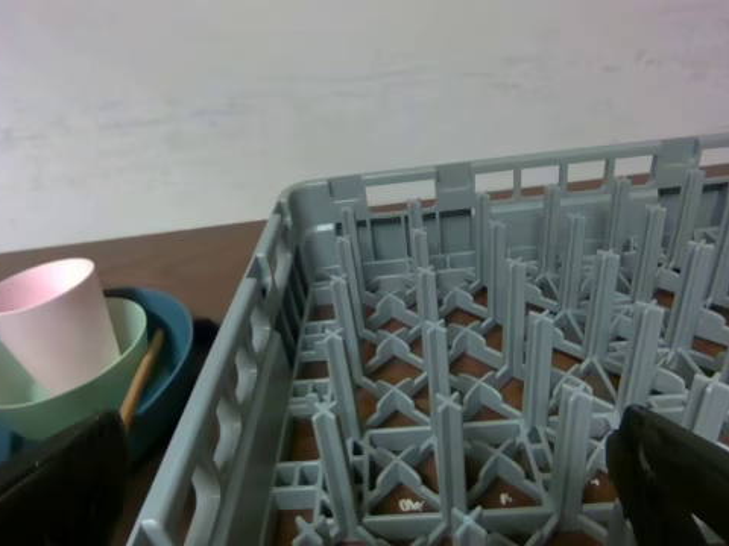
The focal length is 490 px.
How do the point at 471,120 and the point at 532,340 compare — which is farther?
the point at 471,120

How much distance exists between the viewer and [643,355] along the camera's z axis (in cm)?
26.1

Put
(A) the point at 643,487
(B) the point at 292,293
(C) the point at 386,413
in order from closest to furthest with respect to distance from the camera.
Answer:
1. (A) the point at 643,487
2. (C) the point at 386,413
3. (B) the point at 292,293

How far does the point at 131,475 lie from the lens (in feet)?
1.00

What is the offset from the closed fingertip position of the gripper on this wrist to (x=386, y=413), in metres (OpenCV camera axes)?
(0.015, 0.054, 0.216)

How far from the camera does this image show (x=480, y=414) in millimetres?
299

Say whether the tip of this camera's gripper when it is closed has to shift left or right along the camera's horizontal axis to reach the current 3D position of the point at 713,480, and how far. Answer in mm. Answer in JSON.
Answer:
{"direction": "right", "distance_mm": 51}

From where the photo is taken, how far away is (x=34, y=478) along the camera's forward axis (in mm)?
69

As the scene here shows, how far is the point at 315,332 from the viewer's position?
394 millimetres

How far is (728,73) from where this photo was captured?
0.53 metres

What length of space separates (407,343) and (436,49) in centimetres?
32.7

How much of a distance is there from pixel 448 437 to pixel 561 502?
0.242 ft

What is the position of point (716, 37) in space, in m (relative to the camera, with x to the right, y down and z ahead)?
(0.366, -0.246, 0.509)

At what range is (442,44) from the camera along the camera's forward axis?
51.5 cm

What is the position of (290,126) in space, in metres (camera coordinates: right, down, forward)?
(-0.084, -0.167, 0.558)

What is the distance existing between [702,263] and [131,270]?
530 mm

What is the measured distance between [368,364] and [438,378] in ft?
0.32

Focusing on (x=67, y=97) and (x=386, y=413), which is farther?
(x=67, y=97)

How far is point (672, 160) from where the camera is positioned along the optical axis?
40.7cm

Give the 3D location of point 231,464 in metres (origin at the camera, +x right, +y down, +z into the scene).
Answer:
(-0.062, 0.090, 0.231)

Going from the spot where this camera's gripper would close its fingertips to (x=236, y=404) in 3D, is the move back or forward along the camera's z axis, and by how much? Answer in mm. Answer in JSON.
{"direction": "forward", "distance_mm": 155}

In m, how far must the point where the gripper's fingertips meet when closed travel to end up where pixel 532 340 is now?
0.19

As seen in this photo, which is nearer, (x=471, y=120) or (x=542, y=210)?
(x=542, y=210)

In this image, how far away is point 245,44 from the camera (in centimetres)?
51.7

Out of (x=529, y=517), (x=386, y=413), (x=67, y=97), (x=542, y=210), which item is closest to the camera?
(x=529, y=517)

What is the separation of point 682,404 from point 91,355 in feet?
1.26

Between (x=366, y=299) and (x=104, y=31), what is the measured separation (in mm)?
401
